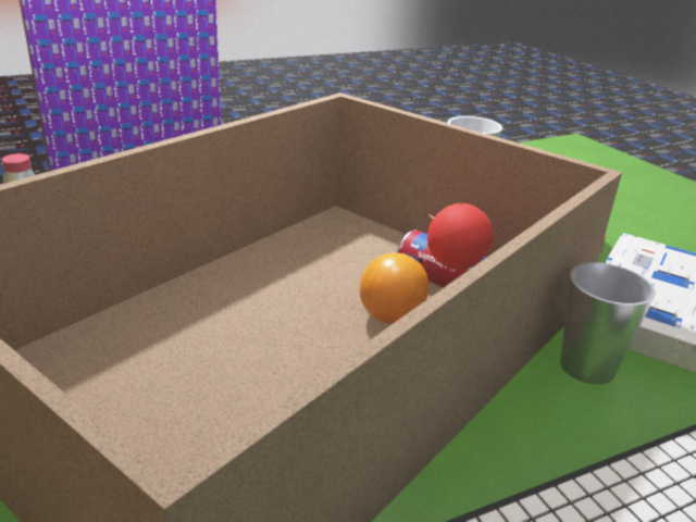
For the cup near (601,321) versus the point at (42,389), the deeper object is the cup near (601,321).
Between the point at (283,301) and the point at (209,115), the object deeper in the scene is the point at (209,115).
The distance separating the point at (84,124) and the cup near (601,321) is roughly 194.7 cm.
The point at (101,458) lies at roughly 33.1 cm from the camera.
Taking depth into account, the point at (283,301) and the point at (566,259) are 31.3 cm apart.
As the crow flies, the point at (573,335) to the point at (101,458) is 47.3 cm.
